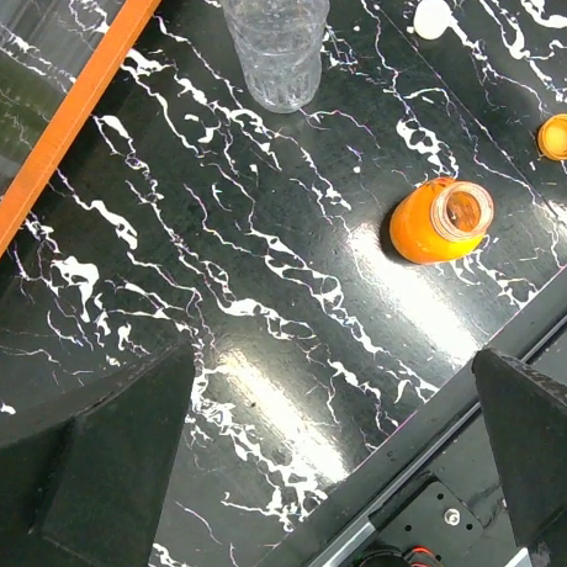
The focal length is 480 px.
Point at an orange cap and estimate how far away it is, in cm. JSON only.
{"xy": [561, 134], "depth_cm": 44.3}
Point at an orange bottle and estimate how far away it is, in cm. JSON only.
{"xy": [441, 221], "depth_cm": 32.4}
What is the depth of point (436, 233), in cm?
33.6
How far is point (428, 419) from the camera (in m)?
0.441
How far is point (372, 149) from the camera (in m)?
0.429
